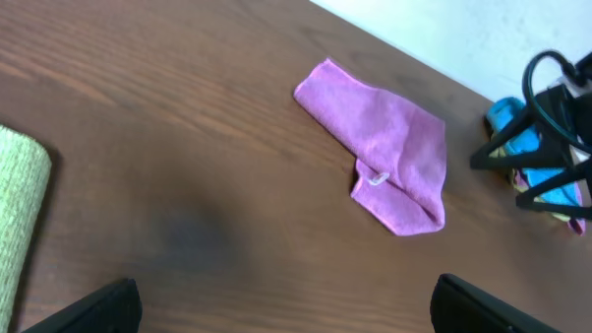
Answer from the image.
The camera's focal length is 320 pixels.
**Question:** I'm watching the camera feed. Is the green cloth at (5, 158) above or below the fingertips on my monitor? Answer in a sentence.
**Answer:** In the 2D image, the green cloth at (5, 158) is above the fingertips.

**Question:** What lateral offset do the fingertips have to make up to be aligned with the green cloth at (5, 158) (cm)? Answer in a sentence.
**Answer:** The TCP must translate sideways to align with the green cloth, by 15.3 cm left.

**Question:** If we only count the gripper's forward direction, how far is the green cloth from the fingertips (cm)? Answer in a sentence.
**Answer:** For the fingertips to be even with the green cloth, the arm must advance 9.3 cm.

